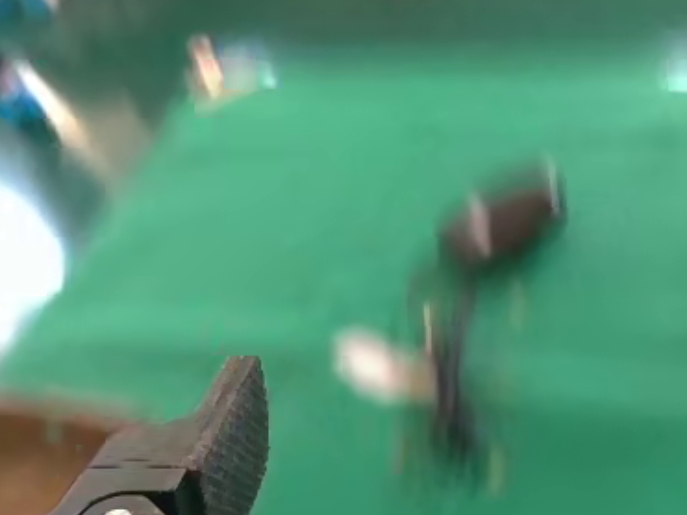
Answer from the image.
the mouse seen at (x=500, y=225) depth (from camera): 24.7 inches
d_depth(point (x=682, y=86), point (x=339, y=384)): 6.5 inches
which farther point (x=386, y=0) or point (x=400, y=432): Point (x=386, y=0)
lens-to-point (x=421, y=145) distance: 30.0 inches
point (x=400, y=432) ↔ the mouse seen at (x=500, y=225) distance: 7.5 inches
